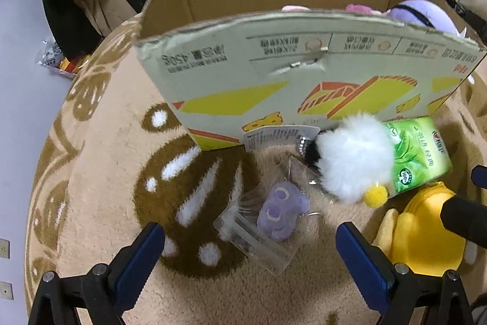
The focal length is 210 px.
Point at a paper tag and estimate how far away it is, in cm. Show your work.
Location: (267, 136)
Endpoints: (242, 141), (319, 128)
Apparent size = sqrt((319 - 242)^2 + (141 - 128)^2) = 78 px
Real size: about 5.6 cm
Distance = focal length * real size / apparent size = 210 * 5.6 / 78 = 15.1 cm
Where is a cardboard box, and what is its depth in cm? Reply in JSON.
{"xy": [231, 72], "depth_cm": 8.8}
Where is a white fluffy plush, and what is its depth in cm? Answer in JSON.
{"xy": [357, 152], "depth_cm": 11.1}
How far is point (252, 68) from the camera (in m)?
0.087
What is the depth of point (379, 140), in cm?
11.3
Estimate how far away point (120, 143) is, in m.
0.184
